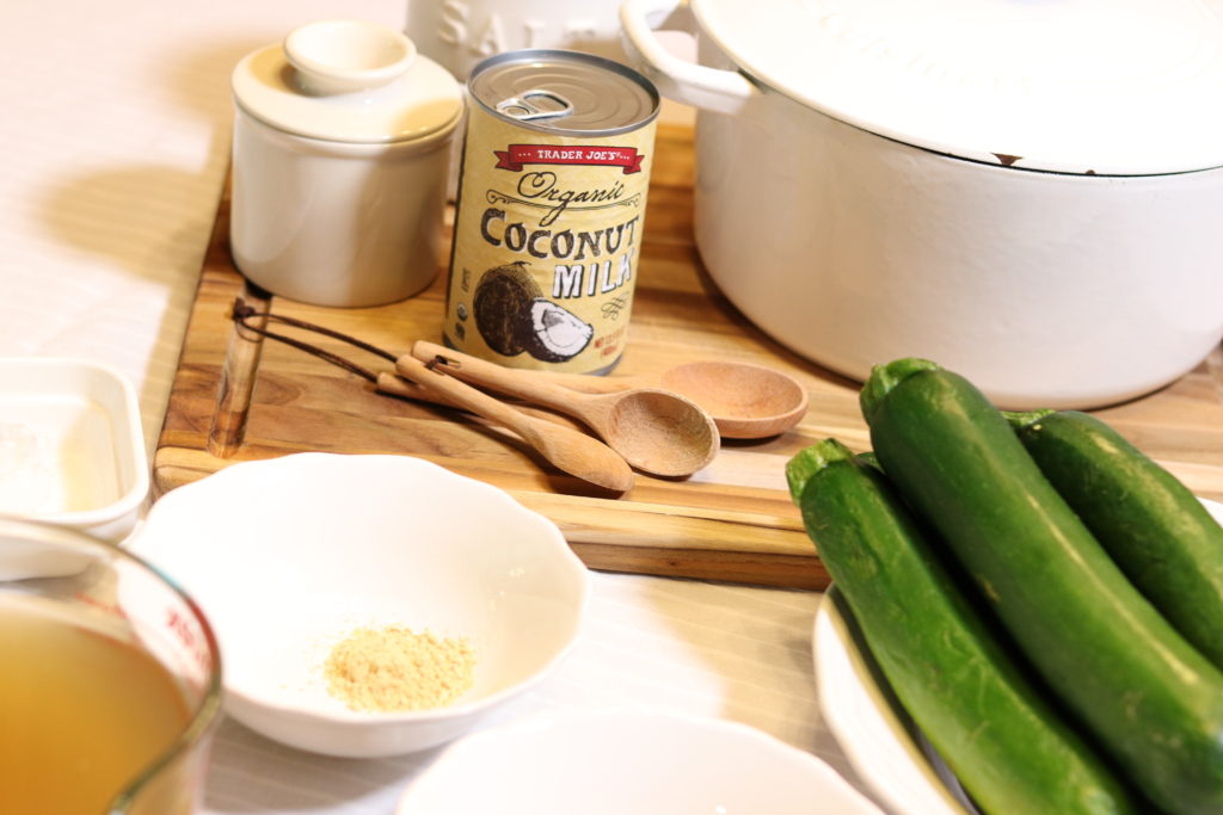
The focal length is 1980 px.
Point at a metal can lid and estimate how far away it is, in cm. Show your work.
Position in the image: (563, 93)
Edges: (467, 79), (658, 103)
Size in pixels = √((658 - 467)² + (103 - 79)²) = 193 px
True size ≈ 7.1 cm
Distance = focal length · true size / size in pixels = 1980 · 7.1 / 193 = 72.8 cm
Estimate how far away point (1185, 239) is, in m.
0.721
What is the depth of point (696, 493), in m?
0.721
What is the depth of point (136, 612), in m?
0.515
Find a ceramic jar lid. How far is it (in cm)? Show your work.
Position in the image: (349, 86)
Edges: (234, 73), (461, 98)
Size in pixels = √((461 - 234)² + (98 - 73)²) = 228 px
True size ≈ 8.8 cm
Distance = focal length · true size / size in pixels = 1980 · 8.8 / 228 = 76.4 cm
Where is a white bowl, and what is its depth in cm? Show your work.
Position in the image: (363, 574)
Edges: (133, 545), (579, 611)
Size in pixels = √((579 - 133)² + (611 - 545)²) = 451 px
True size ≈ 14.7 cm
Distance = focal length · true size / size in pixels = 1980 · 14.7 / 451 = 64.5 cm
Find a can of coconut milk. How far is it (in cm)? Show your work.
Position in the image: (551, 210)
Edges: (530, 366), (567, 51)
Size in pixels = √((567 - 530)² + (366 - 51)²) = 317 px
True size ≈ 11.8 cm
Distance = focal length · true size / size in pixels = 1980 · 11.8 / 317 = 73.7 cm
